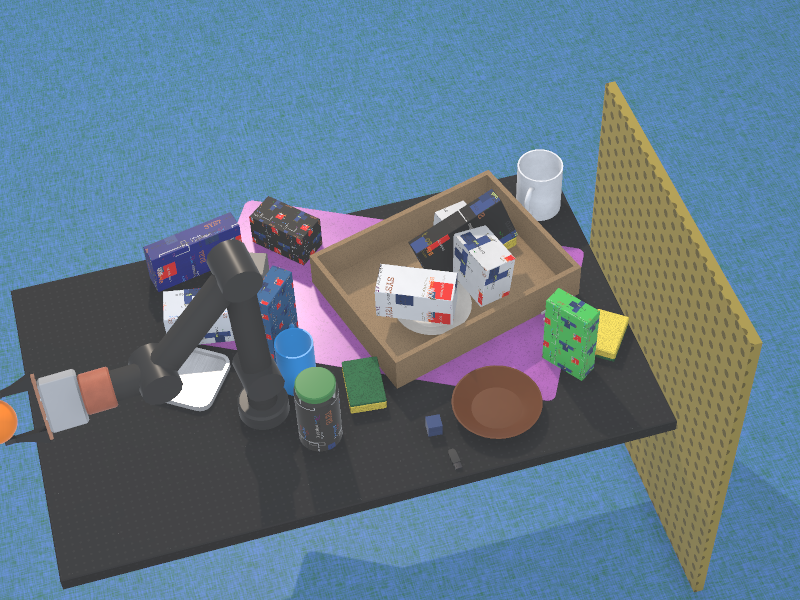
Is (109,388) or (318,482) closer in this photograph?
(109,388)

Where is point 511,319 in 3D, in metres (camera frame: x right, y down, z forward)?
(0.202, 0.035, 2.850)

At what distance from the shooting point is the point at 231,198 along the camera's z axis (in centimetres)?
398.9

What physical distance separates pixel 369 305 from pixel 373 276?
7.1 cm

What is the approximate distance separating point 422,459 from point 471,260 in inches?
14.79

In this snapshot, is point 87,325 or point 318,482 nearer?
point 318,482

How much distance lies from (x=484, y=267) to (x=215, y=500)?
62.3 cm

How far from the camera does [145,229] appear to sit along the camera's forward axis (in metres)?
3.928

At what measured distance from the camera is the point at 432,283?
2784 mm

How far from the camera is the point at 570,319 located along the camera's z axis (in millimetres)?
2692

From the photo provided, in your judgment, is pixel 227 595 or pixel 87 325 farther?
pixel 227 595

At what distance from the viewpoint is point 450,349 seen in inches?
110.36

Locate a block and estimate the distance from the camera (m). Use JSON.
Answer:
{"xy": [434, 425], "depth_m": 2.708}

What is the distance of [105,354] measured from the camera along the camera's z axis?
2861 millimetres

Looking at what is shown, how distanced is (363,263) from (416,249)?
176 mm

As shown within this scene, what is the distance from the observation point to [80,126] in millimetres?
4175

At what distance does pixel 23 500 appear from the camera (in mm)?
3421

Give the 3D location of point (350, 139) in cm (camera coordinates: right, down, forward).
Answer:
(-13.0, -42.1, 411.5)
